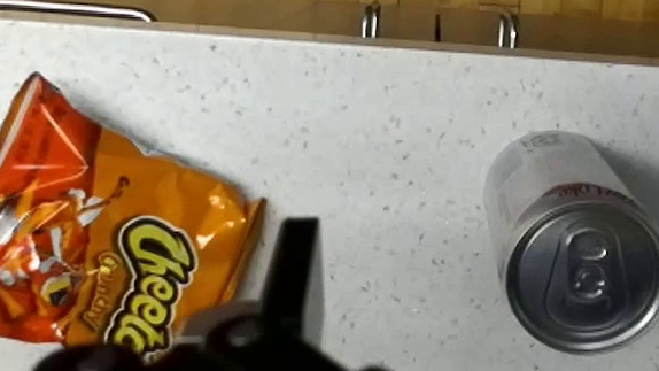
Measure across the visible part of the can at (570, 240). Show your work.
Real size ≈ 5.0 cm
Edges: (498, 267), (646, 213)
Size in pixels = √((646 - 498)² + (267 - 213)²) = 158 px
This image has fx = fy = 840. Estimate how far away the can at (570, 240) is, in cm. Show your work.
Depth = focal length × real size / size in pixels = 840 × 5.0 / 158 = 26.6 cm
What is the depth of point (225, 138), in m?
0.378
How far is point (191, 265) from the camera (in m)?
0.365
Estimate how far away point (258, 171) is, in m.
0.381
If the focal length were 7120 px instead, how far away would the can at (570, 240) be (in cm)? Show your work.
Depth = focal length × real size / size in pixels = 7120 × 5.0 / 158 = 225.3 cm
